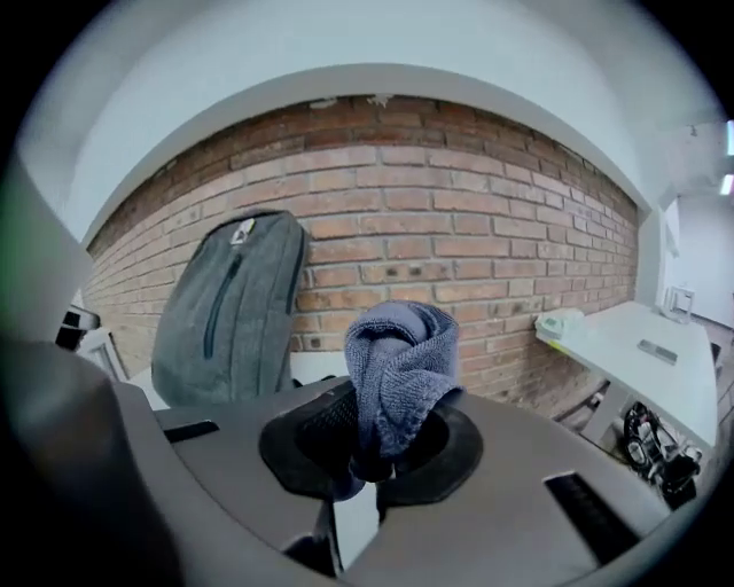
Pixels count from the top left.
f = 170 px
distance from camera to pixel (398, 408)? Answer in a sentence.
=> Looking through the camera, pixel (398, 408) is about 70mm away.
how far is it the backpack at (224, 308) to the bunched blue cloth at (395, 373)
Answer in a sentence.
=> The estimated distance from the bunched blue cloth at (395, 373) to the backpack at (224, 308) is 249mm.
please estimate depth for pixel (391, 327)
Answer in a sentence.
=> Relative to the camera, pixel (391, 327) sits at a depth of 92mm.
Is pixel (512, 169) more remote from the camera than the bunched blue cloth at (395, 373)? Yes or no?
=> Yes.
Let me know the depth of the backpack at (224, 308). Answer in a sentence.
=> In camera coordinates, the backpack at (224, 308) has a depth of 195mm.
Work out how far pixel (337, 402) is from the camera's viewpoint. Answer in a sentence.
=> The estimated depth of pixel (337, 402) from the camera is 76mm.
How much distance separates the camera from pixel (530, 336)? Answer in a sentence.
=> Looking through the camera, pixel (530, 336) is about 470mm away.
